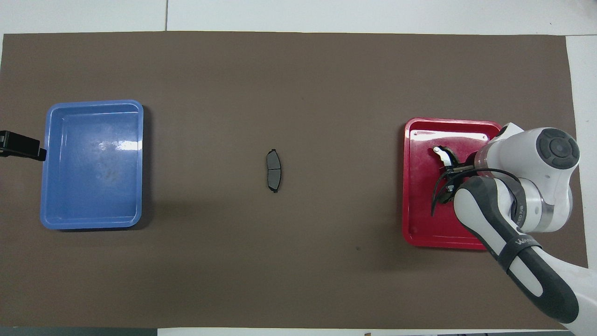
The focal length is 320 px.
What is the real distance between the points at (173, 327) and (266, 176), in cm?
45.1
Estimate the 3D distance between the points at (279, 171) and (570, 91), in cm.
82.8
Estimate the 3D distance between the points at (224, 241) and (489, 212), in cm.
61.0
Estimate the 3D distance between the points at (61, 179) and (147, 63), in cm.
38.6
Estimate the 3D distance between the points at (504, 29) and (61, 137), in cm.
126.1
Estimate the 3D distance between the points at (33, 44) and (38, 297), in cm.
69.2
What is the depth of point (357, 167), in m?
0.854
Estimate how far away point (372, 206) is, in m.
0.845
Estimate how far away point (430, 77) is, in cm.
88.3
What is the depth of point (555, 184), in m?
0.507
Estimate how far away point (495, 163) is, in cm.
60.8
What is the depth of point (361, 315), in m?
0.815
